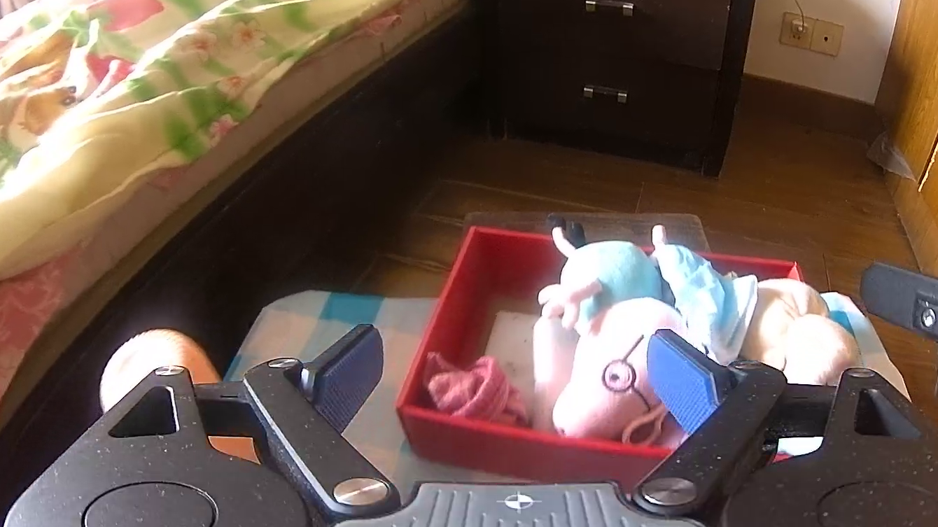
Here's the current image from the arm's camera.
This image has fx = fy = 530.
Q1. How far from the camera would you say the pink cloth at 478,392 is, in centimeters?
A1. 31.1 cm

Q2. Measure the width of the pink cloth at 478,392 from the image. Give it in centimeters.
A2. 6.3 cm

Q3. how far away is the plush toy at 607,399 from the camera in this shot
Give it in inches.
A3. 11.7 in

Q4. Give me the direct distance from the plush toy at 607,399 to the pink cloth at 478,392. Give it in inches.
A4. 3.1 in

